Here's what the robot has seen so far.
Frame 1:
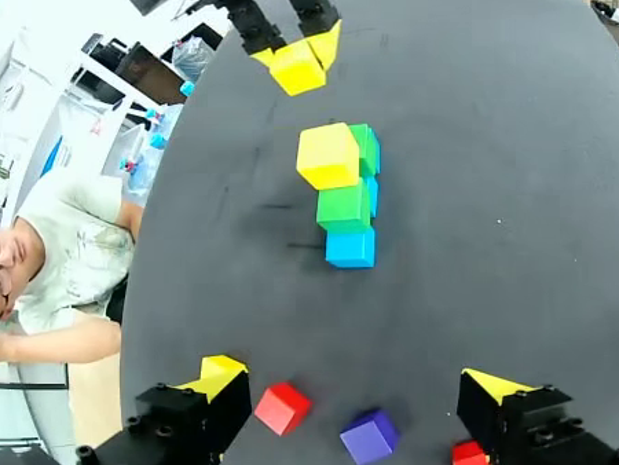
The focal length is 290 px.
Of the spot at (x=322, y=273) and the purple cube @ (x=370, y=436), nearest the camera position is the purple cube @ (x=370, y=436).
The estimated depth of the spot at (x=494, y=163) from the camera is 202 millimeters.
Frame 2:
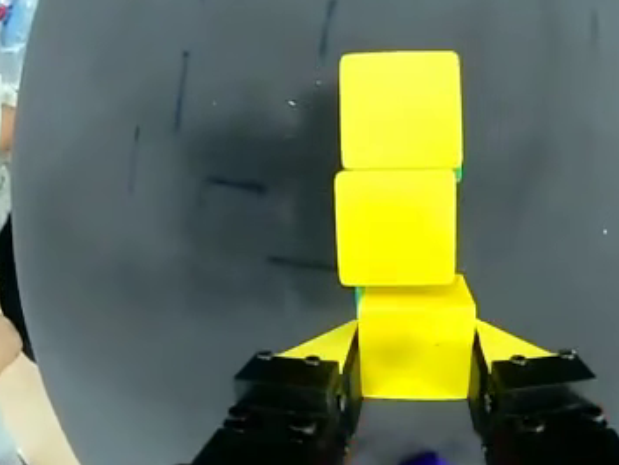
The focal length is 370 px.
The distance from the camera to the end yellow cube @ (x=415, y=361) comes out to 93 millimeters.
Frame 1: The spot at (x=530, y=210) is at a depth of 178 millimeters.
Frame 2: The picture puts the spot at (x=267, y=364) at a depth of 90 millimeters.
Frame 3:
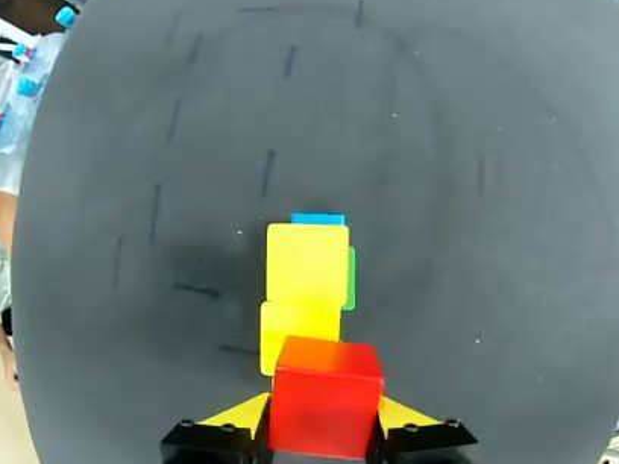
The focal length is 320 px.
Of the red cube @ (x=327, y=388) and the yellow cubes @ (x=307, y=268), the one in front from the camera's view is the red cube.
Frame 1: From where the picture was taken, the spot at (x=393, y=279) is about 213 millimeters away.
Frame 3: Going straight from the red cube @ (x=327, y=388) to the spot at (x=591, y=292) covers 244 millimeters.
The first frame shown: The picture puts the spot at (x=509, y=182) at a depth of 192 millimeters.
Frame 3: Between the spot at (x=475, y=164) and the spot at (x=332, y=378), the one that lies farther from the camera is the spot at (x=475, y=164).
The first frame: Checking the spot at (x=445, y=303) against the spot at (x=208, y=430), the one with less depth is the spot at (x=208, y=430).
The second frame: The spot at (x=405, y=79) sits 79 millimeters from the camera.
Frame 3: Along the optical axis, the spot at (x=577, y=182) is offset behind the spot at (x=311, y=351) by 88 millimeters.
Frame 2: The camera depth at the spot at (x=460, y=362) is 90 millimeters.
